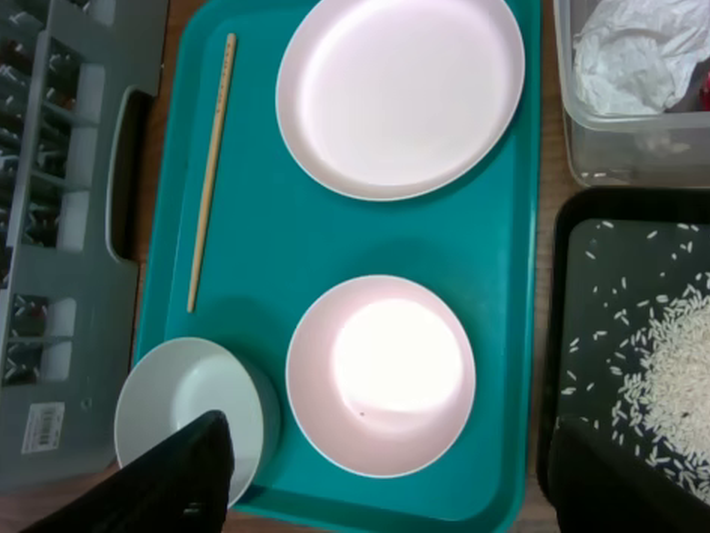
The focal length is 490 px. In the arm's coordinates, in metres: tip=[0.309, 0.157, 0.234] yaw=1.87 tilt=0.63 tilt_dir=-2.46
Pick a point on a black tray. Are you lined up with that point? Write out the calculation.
Black tray: pixel (608, 494)
Going straight down, the gripper lands at: (485, 367)
Error right in the image ≈ 0.038 m
Error up in the image ≈ -0.002 m
Image right, in the arm's axes = (cos(yaw), sin(yaw)) = (cos(1.87), sin(1.87)) = (-0.295, 0.956)
Image up, in the arm's axes = (-sin(yaw), cos(yaw)) = (-0.956, -0.295)
Move = error right × image right + error up × image up = 0.038 × (-0.295, 0.956) + (-0.002) × (-0.956, -0.295) = (-0.009, 0.037) m
Target = tip + move = (0.309, 0.157) + (-0.009, 0.037) = (0.300, 0.194) m
Length of the move = √((-0.009)² + 0.037²) = 0.038 m
Lined up (within 0.02 m)? 0.038 ≥ 0.02, so no
